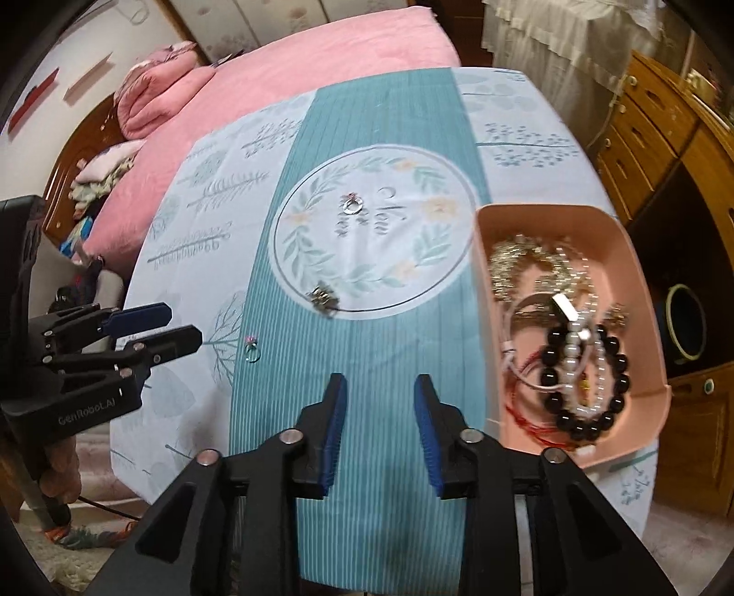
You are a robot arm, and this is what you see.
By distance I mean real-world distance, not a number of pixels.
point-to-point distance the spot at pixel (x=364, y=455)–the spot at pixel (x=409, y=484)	3.9 cm.
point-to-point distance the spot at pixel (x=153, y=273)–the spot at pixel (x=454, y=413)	43.2 cm.
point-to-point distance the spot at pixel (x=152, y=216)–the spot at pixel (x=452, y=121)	88.1 cm.
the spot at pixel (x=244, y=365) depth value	23.3 cm.
